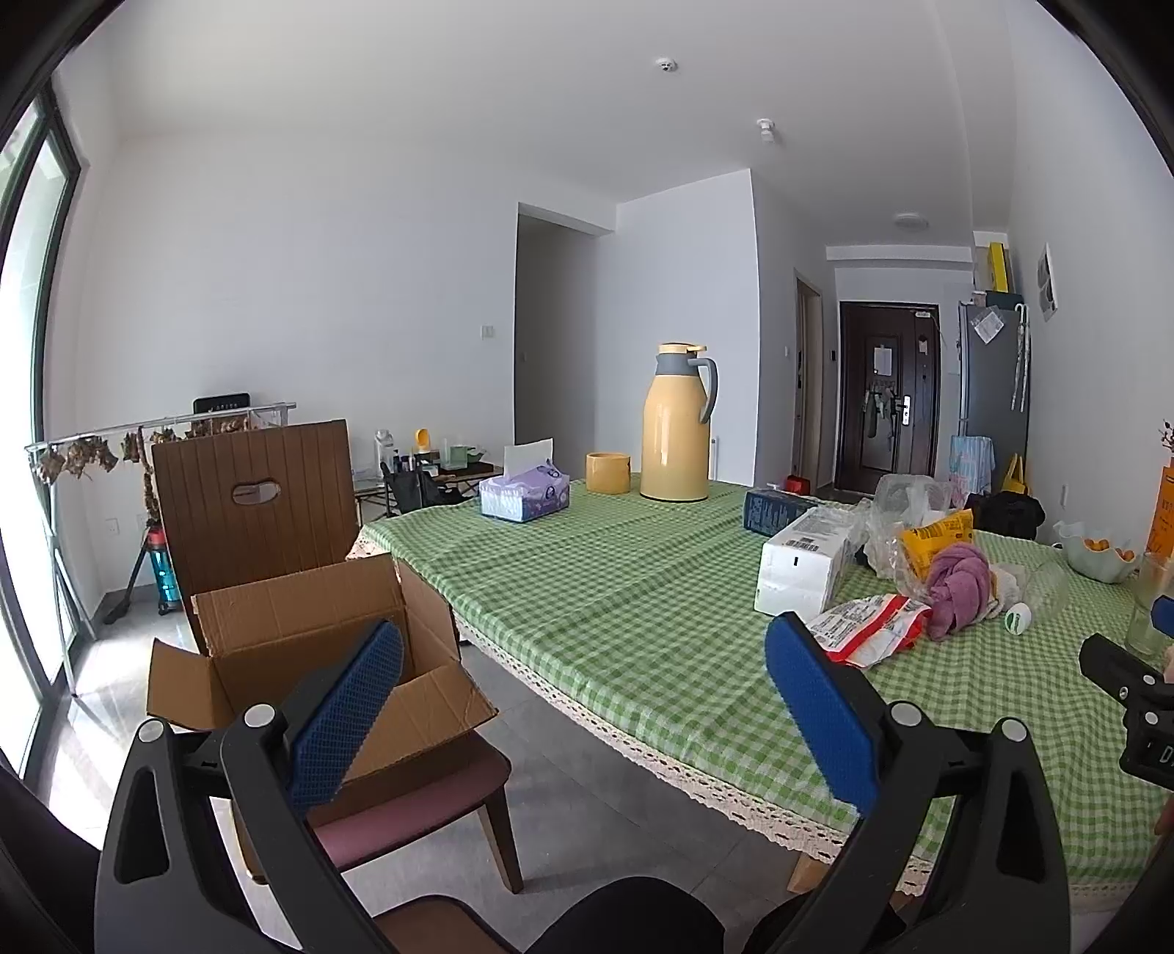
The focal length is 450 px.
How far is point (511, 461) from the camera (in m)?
0.733
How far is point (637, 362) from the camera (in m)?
3.610
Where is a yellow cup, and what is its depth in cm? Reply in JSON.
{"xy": [609, 472], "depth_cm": 92.6}
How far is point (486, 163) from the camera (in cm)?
257.3
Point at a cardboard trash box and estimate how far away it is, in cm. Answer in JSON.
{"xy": [271, 630], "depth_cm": 45.2}
